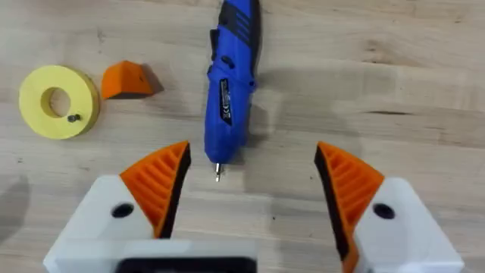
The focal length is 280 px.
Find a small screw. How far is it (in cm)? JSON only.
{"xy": [73, 117], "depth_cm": 32.6}
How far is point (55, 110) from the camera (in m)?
0.349
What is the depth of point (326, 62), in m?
0.342
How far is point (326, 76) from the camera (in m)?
0.344
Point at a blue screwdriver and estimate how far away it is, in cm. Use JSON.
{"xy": [236, 34], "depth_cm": 30.2}
